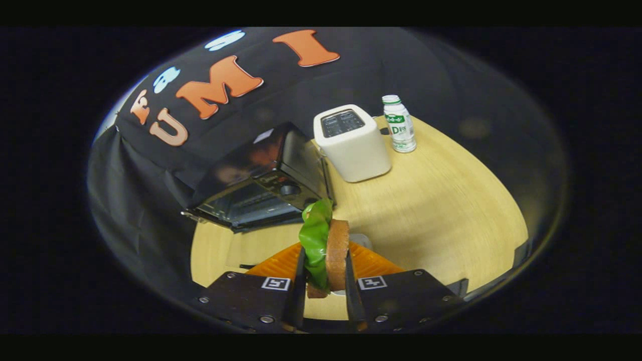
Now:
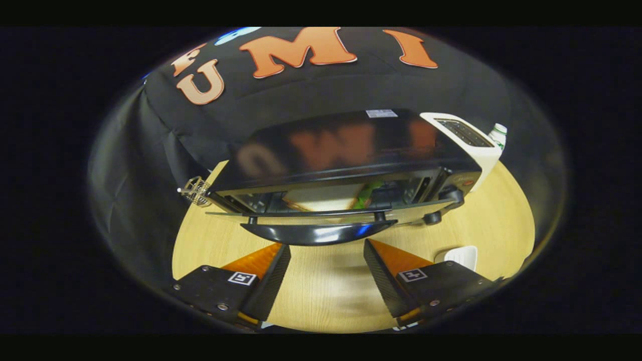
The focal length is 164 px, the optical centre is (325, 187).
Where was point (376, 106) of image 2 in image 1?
[300, 114]
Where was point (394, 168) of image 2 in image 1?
[236, 179]
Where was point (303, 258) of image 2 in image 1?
[247, 244]
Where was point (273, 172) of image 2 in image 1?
[204, 192]
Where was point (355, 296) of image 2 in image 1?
hidden
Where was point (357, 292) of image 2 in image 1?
hidden
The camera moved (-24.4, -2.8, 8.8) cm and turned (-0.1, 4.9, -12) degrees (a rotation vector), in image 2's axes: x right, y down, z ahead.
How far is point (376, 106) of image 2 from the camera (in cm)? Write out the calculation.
In image 1: (300, 114)
Lens distortion: too large to triangulate
Estimated depth ≈ 46.4 cm
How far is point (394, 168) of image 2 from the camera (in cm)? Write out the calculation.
In image 1: (236, 179)
Lens distortion: too large to triangulate
Estimated depth ≈ 15.9 cm
